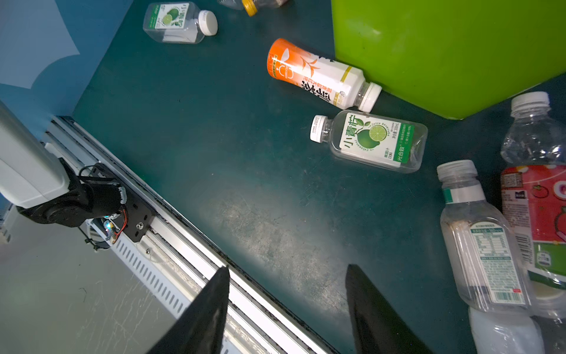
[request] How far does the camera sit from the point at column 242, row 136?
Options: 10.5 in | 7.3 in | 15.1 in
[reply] 15.1 in
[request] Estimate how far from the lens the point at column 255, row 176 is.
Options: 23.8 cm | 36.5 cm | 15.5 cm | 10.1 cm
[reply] 36.5 cm
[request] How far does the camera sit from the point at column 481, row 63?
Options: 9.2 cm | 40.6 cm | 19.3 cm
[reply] 19.3 cm
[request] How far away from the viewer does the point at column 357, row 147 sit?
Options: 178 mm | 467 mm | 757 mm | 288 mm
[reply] 288 mm
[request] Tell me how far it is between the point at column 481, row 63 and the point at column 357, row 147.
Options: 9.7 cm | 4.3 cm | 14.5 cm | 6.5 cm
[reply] 14.5 cm
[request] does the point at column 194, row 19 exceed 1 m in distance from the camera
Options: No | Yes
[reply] No
